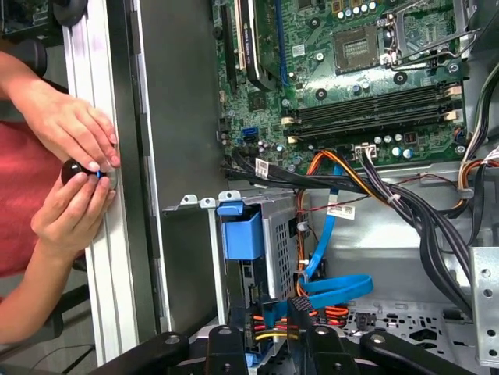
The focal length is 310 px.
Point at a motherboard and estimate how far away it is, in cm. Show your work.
Location: (345, 77)
Edge pixels: (219, 86), (461, 86)
Apparent size = 461 - 219 = 242 px
Actual size ~ 24.6 cm
Distance = focal length * actual size / apparent size = 310 * 24.6 / 242 = 31.5 cm
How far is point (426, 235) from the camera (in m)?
0.215
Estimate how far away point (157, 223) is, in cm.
23.0
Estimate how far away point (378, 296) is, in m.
0.327
